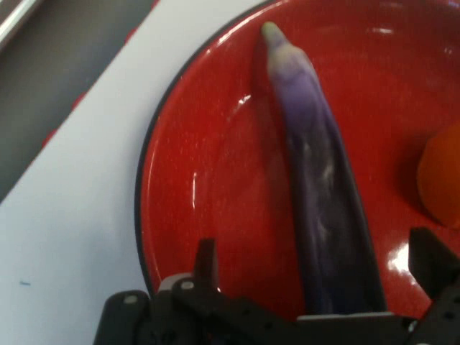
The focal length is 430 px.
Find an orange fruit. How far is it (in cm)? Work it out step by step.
Location: (438, 172)
Edges: (438, 133), (438, 220)
Span in pixels = 220 − 133 = 87 px
Real span ≈ 4.7 cm
Distance from the camera = focal length × real span / span in pixels = 430 × 4.7 / 87 = 23.2 cm
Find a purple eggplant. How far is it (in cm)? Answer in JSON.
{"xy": [338, 264], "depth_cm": 21.3}
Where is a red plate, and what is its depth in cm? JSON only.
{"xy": [385, 57], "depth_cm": 26.1}
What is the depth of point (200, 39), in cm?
27.0
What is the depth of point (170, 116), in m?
0.23
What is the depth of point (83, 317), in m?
0.24
